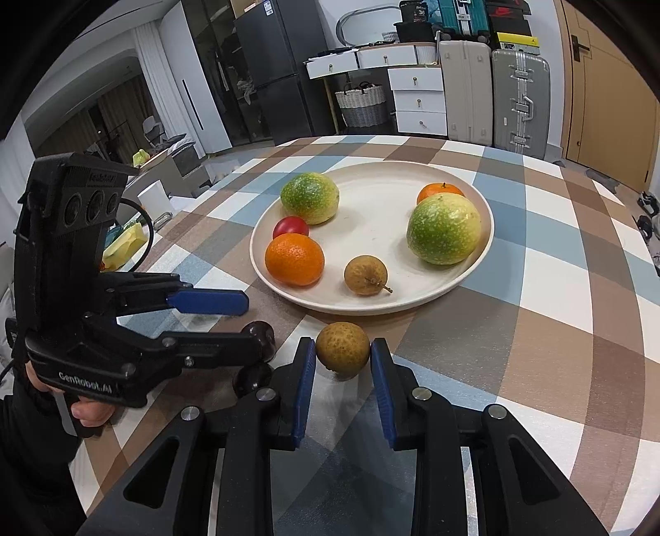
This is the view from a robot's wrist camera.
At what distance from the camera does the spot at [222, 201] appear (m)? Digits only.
0.364
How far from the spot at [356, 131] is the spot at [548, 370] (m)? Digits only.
2.031
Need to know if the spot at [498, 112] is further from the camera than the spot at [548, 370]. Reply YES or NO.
YES
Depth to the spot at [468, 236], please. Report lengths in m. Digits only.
0.144
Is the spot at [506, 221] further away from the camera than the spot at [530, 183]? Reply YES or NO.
NO
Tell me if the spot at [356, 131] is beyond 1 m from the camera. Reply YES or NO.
YES
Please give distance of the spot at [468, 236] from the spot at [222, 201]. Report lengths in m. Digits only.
0.368
